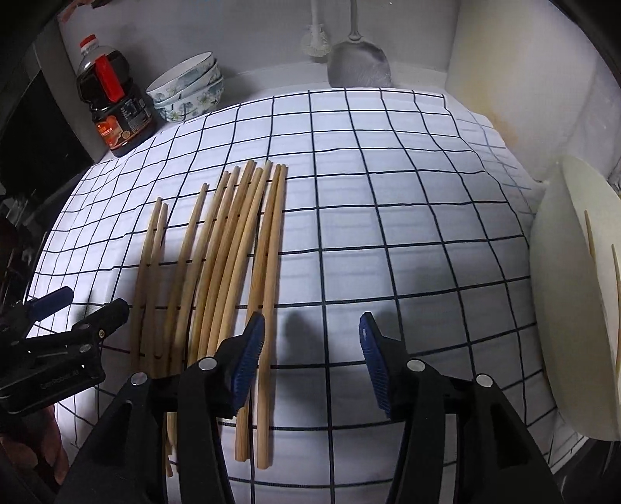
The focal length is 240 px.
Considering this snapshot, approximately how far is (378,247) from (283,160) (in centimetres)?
12.9

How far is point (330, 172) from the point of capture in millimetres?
207

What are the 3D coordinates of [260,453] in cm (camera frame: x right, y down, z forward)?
(-3.0, 11.1, 10.5)

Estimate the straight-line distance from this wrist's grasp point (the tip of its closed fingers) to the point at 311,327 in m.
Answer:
0.015

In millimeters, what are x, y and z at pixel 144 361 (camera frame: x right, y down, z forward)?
(-126, 74, 136)

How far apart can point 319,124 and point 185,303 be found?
0.236 metres

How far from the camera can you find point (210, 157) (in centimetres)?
23.9

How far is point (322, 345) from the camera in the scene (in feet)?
0.452

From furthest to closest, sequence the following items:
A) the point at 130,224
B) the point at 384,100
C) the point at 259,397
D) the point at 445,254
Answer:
the point at 384,100, the point at 130,224, the point at 445,254, the point at 259,397

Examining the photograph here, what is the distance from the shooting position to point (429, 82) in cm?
31.7

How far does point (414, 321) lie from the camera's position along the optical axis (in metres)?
0.139

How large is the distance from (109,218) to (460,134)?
0.461m

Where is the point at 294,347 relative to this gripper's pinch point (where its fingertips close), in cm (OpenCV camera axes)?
(-1.1, 1.4, 0.9)

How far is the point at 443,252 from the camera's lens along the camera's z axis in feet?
0.523

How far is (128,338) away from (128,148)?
34.2cm

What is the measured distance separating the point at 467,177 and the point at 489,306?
13.2 centimetres

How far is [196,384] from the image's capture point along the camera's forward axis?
0.212 feet

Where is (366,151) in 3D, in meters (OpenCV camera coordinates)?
(0.055, -0.113, 0.217)

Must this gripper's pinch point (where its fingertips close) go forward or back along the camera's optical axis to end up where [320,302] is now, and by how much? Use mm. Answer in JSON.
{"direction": "forward", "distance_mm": 22}

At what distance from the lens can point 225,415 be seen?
0.065 metres

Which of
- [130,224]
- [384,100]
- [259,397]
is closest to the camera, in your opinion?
[259,397]

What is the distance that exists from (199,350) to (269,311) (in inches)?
2.15

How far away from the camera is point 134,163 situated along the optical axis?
256 millimetres

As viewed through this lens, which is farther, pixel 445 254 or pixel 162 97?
pixel 162 97

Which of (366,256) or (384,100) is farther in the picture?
(384,100)

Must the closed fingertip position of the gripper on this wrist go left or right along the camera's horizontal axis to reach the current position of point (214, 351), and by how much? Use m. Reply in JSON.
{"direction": "left", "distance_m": 0.062}
